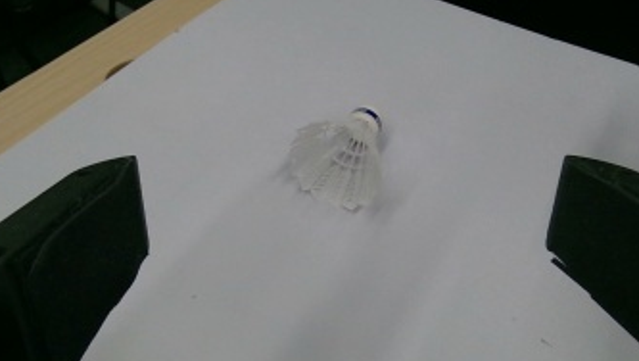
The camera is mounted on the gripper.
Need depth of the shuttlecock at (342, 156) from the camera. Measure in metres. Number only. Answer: 0.307
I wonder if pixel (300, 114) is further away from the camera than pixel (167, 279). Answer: Yep.
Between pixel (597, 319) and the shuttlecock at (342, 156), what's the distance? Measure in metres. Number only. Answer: 0.186
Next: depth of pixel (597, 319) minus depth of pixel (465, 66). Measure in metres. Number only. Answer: -0.129
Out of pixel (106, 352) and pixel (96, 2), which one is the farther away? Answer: pixel (96, 2)
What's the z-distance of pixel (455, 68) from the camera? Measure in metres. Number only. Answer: 0.368
